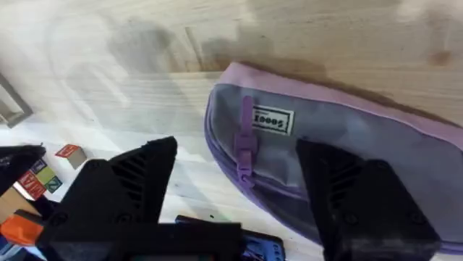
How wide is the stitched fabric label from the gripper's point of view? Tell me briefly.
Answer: The stitched fabric label is roughly 1.9 cm across.
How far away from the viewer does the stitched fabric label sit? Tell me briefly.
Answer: Looking through the camera, the stitched fabric label is about 20.8 cm away.
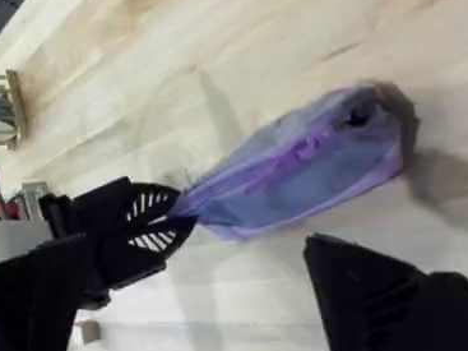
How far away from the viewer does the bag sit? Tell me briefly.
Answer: Looking through the camera, the bag is about 33.4 cm away.
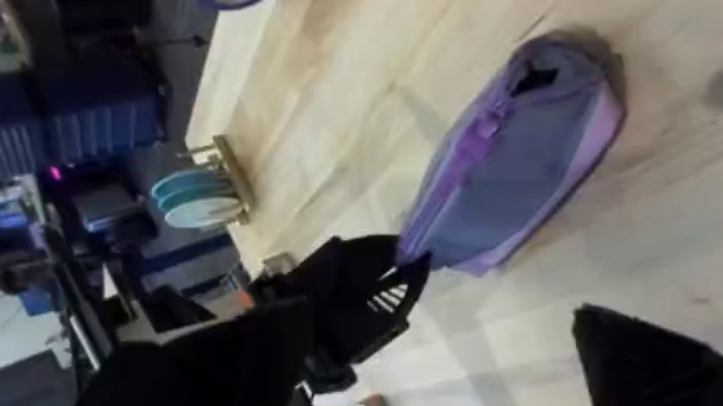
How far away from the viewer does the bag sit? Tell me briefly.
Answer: Looking through the camera, the bag is about 33.5 cm away.
